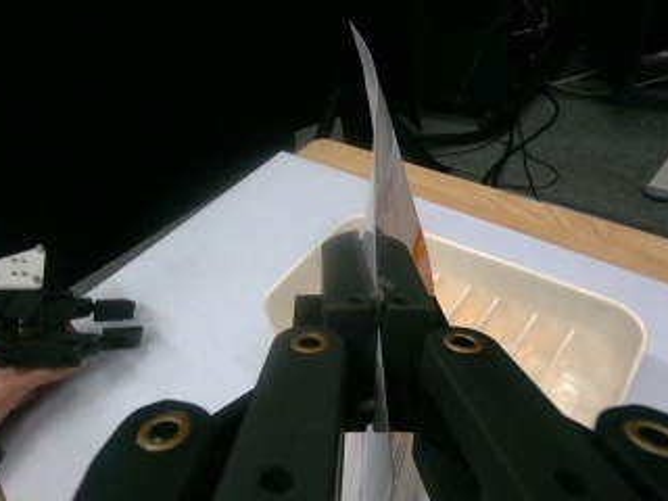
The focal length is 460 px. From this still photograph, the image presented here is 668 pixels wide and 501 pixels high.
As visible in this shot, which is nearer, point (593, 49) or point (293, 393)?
point (293, 393)

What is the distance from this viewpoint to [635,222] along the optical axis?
1.307m

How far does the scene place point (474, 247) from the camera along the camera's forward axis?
1.564 ft

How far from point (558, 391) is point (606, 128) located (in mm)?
1618

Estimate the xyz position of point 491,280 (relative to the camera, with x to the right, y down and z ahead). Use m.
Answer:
(0.118, 0.023, 0.347)

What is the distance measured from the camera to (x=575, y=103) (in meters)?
1.793

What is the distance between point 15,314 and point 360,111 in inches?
54.61

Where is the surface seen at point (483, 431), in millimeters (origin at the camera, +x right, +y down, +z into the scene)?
(18, 22, 55)

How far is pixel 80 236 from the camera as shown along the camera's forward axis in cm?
107.6

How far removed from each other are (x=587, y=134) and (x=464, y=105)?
44.9 centimetres

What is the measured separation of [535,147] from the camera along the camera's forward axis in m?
1.648

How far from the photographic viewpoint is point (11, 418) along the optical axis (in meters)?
0.431

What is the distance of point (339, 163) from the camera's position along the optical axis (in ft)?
2.185

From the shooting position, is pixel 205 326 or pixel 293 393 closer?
pixel 293 393

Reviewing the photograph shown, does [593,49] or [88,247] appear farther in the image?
[593,49]

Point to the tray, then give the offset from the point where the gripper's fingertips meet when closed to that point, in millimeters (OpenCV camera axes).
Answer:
(541, 314), offset (146, 40, 221)

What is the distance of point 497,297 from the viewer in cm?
35.1

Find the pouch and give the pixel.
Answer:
[385, 209]

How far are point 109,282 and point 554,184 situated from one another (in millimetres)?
1386
